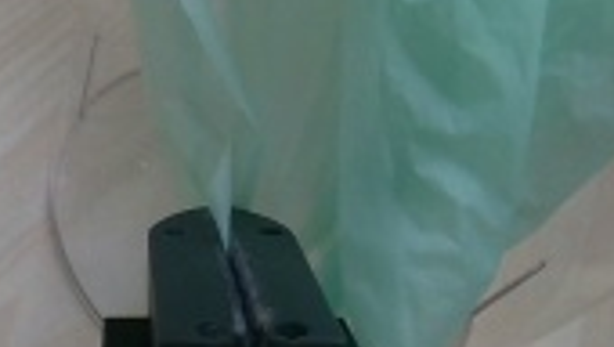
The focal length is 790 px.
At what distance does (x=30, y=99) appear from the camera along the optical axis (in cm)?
24.3

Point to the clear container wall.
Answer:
[102,175]

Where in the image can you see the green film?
(316, 59)

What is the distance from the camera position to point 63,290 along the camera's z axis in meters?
0.20

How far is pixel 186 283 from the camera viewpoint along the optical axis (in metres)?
0.09

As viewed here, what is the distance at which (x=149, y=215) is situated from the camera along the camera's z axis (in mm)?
233

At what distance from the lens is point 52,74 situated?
254 millimetres
